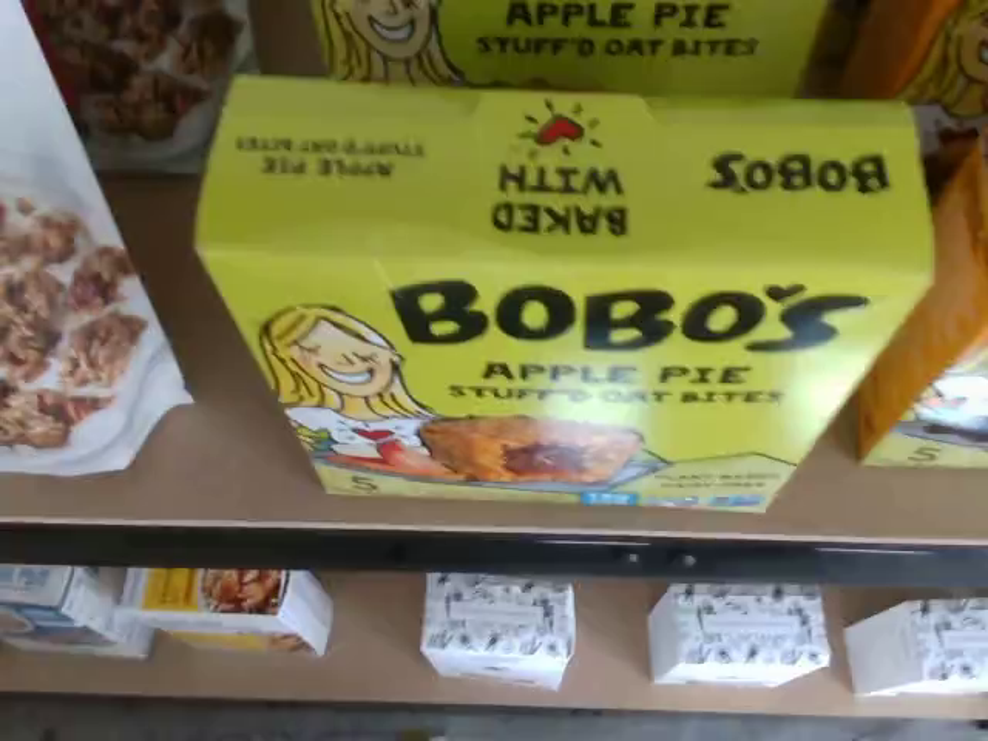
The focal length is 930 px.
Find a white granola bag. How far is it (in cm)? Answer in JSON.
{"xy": [71, 326], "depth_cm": 28.0}
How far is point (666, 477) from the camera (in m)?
0.294
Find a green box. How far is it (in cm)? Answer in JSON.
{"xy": [573, 292], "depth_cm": 20.1}
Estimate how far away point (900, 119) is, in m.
0.204
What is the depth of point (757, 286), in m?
0.198
